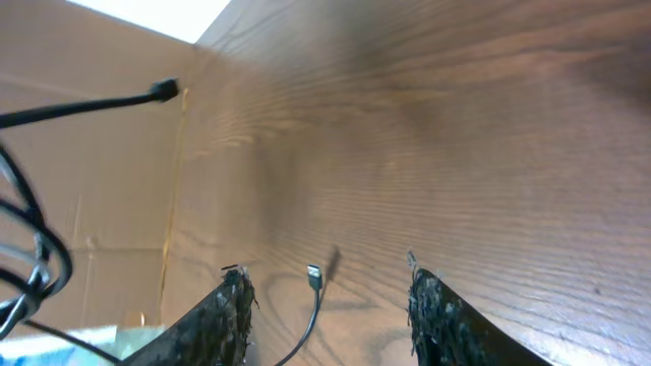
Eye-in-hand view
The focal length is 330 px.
**Question:** Give the depth of the spot at <137, 112> relative to the camera.
a: 88.9 centimetres
b: 159.5 centimetres
**Answer:** a

**Question:** i need the depth for the spot at <507, 23>
a: 22.7 centimetres
b: 113.0 centimetres
c: 66.2 centimetres
d: 38.8 centimetres
**Answer:** a

**Question:** Depth to the spot at <534, 171>, please.
a: 9.4 centimetres
b: 20.3 centimetres
**Answer:** b

**Question:** How far off is the spot at <151, 77> from the spot at <380, 173>?
a: 48.5 centimetres
b: 84.7 centimetres
**Answer:** b

**Question:** Next, the distance between the spot at <534, 171> and the spot at <507, 23>.
a: 17.1 centimetres
b: 10.6 centimetres
**Answer:** b

**Question:** Compute the depth of the spot at <151, 77> in camera coordinates.
a: 90.7 centimetres
b: 144.5 centimetres
**Answer:** a

**Question:** Next: the spot at <380, 173> or the spot at <237, 158>, which is closer to the camera?
a: the spot at <237, 158>
b: the spot at <380, 173>
**Answer:** b

**Question:** Checking: how far is the spot at <304, 39> from my camera right now?
a: 44.9 centimetres
b: 28.6 centimetres
**Answer:** a

